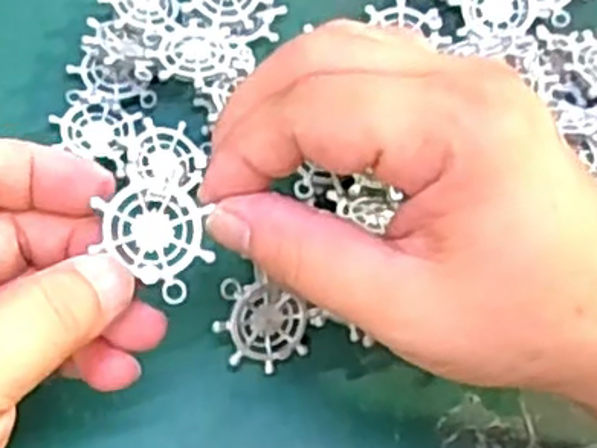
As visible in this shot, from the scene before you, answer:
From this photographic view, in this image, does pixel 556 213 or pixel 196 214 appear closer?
pixel 556 213

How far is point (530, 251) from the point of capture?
21.0 cm

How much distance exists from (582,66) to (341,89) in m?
0.15

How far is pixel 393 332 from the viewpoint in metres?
0.22

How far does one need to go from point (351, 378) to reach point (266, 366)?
2.7 cm

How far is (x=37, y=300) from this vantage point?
0.21m

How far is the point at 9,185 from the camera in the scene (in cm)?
22.9

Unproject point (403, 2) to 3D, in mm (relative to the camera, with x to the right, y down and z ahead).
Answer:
(36, -80, 352)

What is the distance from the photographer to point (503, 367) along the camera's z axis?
0.22 meters

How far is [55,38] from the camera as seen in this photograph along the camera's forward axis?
33.2cm

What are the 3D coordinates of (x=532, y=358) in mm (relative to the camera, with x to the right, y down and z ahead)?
(52, 31, 220)

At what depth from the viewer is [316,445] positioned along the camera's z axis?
28.7 cm

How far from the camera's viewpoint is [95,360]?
0.770 feet

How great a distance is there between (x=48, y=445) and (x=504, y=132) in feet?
0.54

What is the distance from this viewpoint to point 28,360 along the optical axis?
0.657 feet

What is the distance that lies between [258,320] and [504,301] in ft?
0.31

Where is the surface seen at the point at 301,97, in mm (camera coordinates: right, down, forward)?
(0, -29, 217)

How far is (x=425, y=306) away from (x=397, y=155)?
3.5cm
